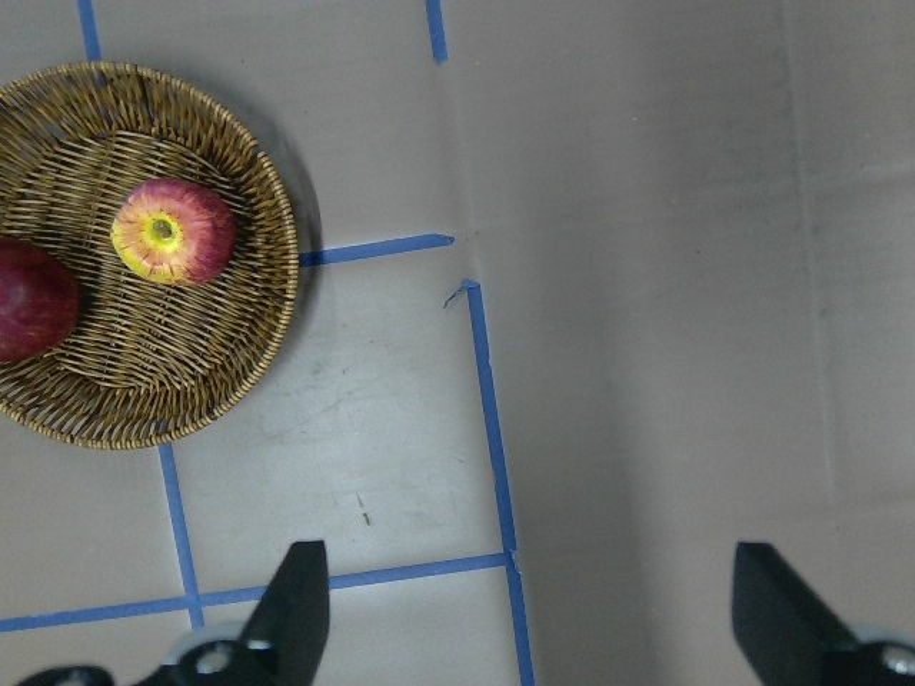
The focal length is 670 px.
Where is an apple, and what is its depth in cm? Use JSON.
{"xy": [173, 229], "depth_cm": 40.8}
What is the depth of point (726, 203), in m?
0.47
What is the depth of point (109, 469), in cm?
48.4
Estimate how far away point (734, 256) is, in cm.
47.0
